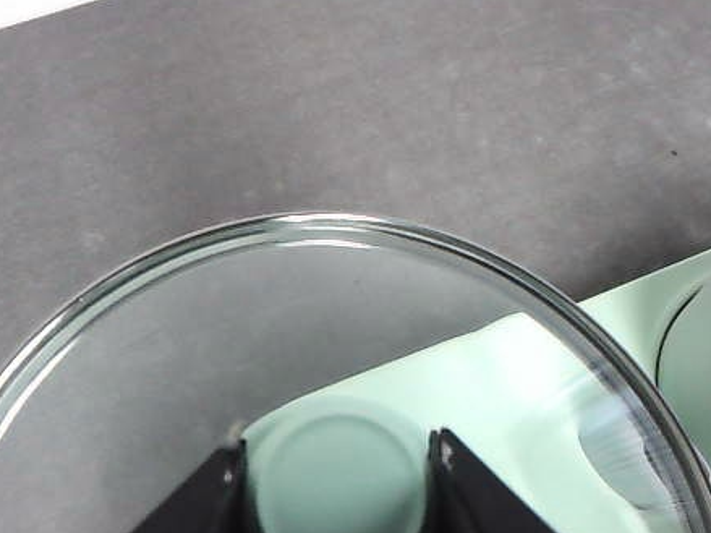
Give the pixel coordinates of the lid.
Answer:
[293, 425]

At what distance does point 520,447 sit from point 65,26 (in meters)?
0.483

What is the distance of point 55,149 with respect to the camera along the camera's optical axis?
0.479 meters

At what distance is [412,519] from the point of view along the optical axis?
10.0 cm

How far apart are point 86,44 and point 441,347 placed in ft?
1.440

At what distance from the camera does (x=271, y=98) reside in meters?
0.503

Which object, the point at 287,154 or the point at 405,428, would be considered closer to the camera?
the point at 405,428

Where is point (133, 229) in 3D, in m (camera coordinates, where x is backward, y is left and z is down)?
(-0.451, 0.137, -0.023)

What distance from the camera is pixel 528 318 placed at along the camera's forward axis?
0.167 meters

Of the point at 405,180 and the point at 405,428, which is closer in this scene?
the point at 405,428

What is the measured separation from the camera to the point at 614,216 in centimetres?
46.1

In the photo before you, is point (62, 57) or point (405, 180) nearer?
point (405, 180)

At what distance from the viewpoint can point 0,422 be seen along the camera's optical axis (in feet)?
0.475

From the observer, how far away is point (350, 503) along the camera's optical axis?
0.331ft

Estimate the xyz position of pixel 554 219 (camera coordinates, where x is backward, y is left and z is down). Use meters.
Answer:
(-0.459, -0.123, -0.029)

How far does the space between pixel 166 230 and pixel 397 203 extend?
14.5 cm

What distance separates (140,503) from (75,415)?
22mm

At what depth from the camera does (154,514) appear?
92 mm
